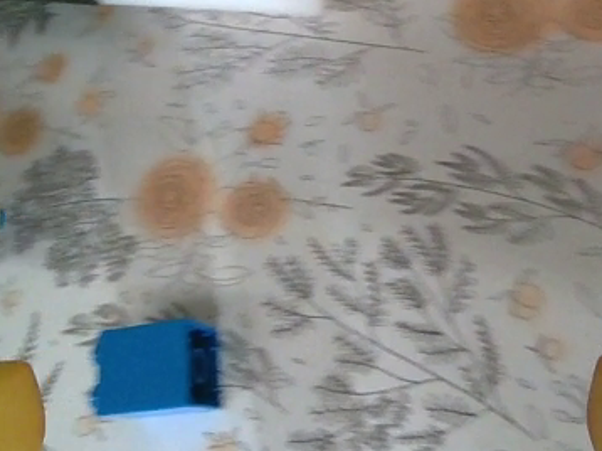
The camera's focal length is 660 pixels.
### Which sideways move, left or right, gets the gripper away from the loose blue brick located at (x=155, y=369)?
right

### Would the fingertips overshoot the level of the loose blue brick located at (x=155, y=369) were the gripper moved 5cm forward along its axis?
no

